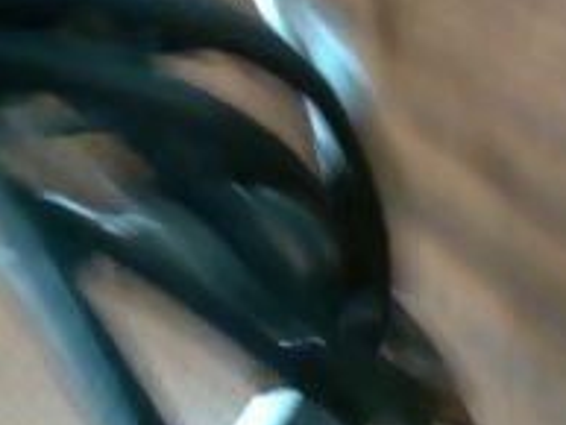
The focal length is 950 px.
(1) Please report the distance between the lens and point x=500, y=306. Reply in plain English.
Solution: Along the camera's viewing axis, point x=500, y=306 is 20.1 cm out.
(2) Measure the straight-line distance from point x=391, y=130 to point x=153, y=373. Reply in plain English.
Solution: The actual distance between point x=391, y=130 and point x=153, y=373 is close to 8.1 cm.
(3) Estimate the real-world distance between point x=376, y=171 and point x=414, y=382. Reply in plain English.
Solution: A string stretched from point x=376, y=171 to point x=414, y=382 would measure 4.9 cm.
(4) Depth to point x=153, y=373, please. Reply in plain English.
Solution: The camera's distance to point x=153, y=373 comes out to 23.0 cm.
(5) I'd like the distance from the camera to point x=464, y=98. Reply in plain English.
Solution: The camera is separated from point x=464, y=98 by 21.5 cm.
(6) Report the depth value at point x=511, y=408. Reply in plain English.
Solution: Point x=511, y=408 lies at roughly 19.5 cm from the camera.
